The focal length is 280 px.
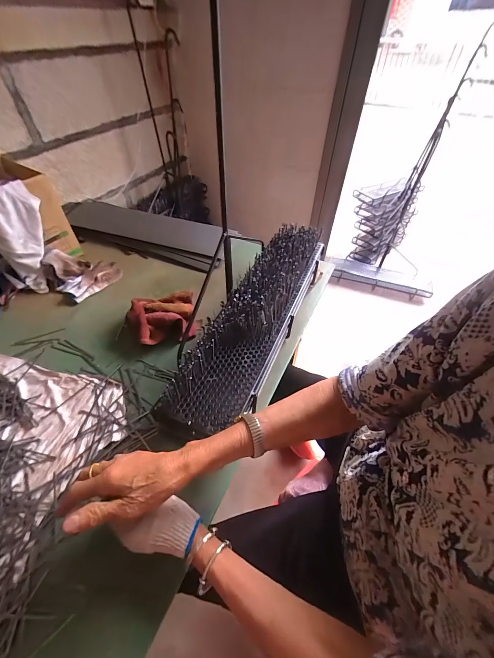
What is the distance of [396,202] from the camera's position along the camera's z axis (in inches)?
69.46

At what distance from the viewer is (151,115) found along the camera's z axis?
4.284 ft

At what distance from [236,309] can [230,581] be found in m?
0.41

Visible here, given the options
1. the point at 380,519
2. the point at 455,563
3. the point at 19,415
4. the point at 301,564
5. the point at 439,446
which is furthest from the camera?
the point at 19,415

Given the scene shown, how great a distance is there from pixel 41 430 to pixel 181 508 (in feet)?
1.08

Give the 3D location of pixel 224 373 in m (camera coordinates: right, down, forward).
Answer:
(-0.041, 0.080, 0.492)

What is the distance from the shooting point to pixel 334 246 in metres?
1.97

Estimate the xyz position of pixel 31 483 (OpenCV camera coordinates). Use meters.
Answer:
(-0.356, 0.257, 0.448)

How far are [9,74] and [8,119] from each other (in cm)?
12.1

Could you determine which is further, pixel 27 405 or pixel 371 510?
pixel 27 405

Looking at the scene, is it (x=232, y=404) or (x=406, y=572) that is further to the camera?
(x=232, y=404)

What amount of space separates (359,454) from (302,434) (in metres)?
0.15

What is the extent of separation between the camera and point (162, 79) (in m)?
1.36

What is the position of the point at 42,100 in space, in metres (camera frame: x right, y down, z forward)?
(-0.727, -0.809, 0.984)

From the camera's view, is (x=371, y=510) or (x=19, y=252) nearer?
(x=371, y=510)

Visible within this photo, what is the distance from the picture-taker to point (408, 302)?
1722mm

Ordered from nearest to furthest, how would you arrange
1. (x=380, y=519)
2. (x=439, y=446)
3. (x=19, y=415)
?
(x=439, y=446) → (x=380, y=519) → (x=19, y=415)

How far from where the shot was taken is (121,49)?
107.2cm

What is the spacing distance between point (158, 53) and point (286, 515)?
178.5cm

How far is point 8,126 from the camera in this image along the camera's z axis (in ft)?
2.98

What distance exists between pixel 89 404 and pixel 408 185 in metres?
2.14

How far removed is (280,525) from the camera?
51.7 cm

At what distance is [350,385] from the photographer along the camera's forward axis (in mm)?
354
